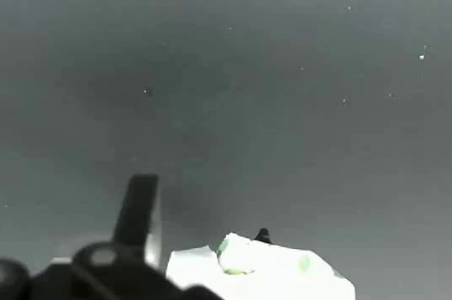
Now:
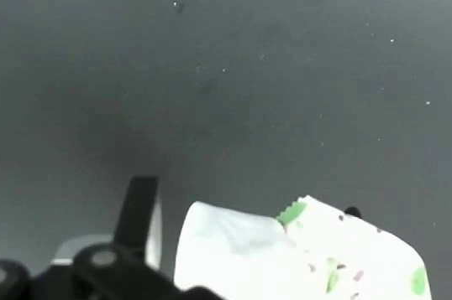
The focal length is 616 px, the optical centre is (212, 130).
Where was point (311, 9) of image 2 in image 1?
[238, 64]
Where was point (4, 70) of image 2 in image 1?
[50, 163]
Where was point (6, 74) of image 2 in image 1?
[52, 165]
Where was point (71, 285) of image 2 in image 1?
on the gripper
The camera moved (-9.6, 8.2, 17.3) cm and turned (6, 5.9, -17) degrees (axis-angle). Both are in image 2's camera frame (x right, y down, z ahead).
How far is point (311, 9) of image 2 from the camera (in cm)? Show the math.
Same point in image 1: (238, 64)
Lens distortion: small
With the camera's turn undone = (238, 64) rotated by (-6, -5.9, 17) degrees = (184, 129)
Disparity in x = 184 − 311 = -127 px
Pixels from centre = 184 − 212 = -28 px
Depth = (focal length × move right − pixels from centre × move ahead) ÷ disparity = (616 × (-9.6) − (-28) × 17.3) ÷ (-127) = (-5913.6 − (-484.4)) ÷ (-127) = -5429.2 ÷ (-127) = 42.7 cm
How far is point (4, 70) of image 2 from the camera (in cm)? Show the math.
Same point in image 1: (50, 163)
Lens distortion: small
With the camera's turn undone = (50, 163) rotated by (-6, -5.9, 17) degrees = (-33, 169)
Disparity in y = 169 − 70 = 99 px
Pixels from centre = 169 − 130 = 39 px
Depth = (focal length × move down − pixels from centre × move ahead) ÷ disparity = (616 × 8.2 − 39 × 17.3) ÷ 99 = (5051.2 − 674.7) ÷ 99 = 4376.5 ÷ 99 = 44.2 cm
